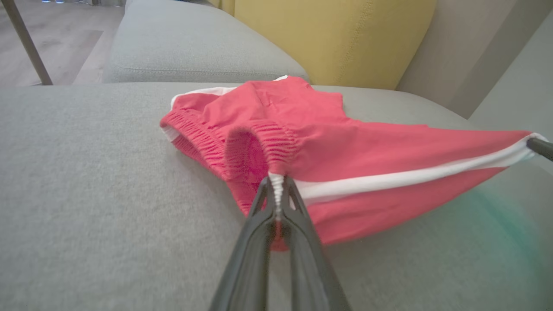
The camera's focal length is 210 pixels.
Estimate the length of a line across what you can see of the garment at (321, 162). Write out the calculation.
Physical size ≈ 25.3 cm
Endpoints: (160, 124), (458, 195)
Size in the image = √((458 - 160)² + (195 - 124)²) = 306 px
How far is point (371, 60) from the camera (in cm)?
62.6
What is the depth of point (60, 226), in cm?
13.5
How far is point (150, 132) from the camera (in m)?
0.221
